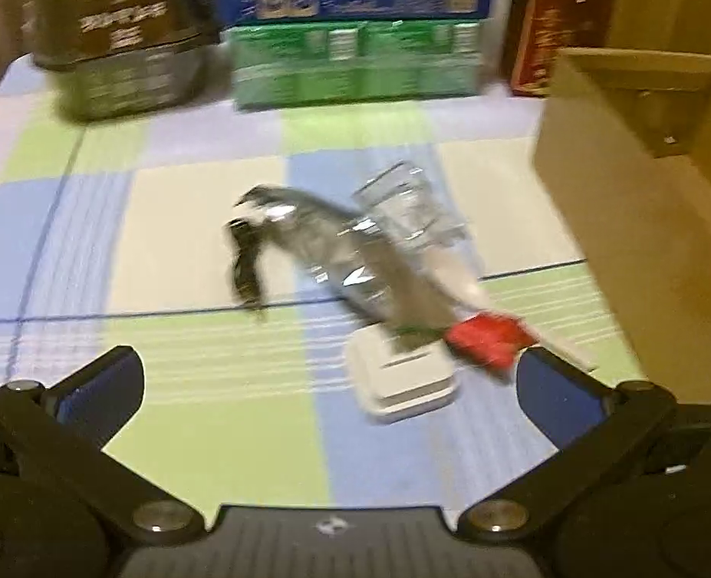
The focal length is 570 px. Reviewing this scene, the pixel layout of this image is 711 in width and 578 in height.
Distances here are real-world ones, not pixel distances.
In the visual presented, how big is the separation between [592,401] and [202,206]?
0.415 metres

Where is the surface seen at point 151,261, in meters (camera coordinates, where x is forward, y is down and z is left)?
(0.426, -0.019, 0.159)

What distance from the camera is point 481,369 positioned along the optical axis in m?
0.381

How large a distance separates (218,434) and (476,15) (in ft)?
1.498

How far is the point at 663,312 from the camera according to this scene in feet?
1.129

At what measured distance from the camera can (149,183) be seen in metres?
0.481

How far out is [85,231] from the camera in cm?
44.1

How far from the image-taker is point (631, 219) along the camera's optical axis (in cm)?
36.8

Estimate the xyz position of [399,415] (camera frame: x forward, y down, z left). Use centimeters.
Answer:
(35.1, 7.9, -2.8)

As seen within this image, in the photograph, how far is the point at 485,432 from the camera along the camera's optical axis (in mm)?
351

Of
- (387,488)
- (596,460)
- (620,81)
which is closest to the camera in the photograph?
(596,460)

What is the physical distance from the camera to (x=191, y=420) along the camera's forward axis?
1.136 ft

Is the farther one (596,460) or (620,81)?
(620,81)

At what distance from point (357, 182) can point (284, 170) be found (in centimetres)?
6.7

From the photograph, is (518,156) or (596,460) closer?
(596,460)

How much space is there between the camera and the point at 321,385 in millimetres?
370

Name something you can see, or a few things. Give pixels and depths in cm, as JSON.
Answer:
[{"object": "cardboard box", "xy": [649, 216], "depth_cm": 34.5}, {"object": "checked cloth", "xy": [188, 447], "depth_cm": 33.4}]

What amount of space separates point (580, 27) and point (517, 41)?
7.3 cm
